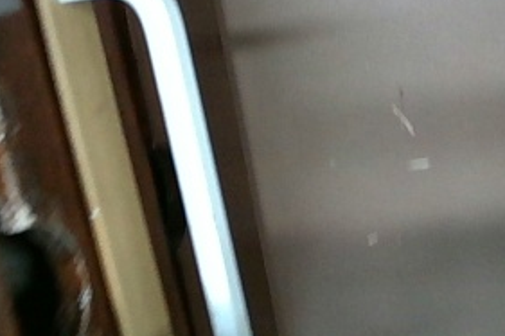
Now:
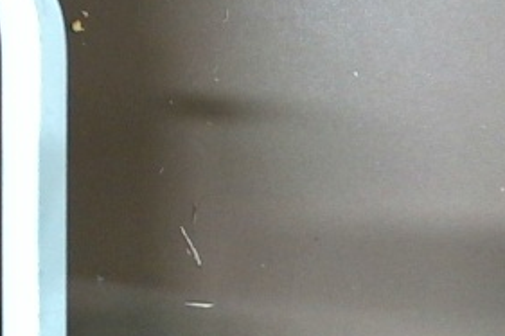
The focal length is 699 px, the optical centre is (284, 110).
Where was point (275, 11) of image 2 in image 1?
out of view
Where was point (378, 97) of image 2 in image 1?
out of view
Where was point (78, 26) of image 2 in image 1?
out of view
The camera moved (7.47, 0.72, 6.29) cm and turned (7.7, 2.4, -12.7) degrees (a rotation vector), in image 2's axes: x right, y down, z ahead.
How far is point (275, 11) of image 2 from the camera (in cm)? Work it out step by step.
Match in image 1: out of view, so can't triangulate
Depth ~ 26.8 cm
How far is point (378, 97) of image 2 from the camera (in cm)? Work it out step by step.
Match in image 1: out of view, so can't triangulate
Depth ~ 26.2 cm
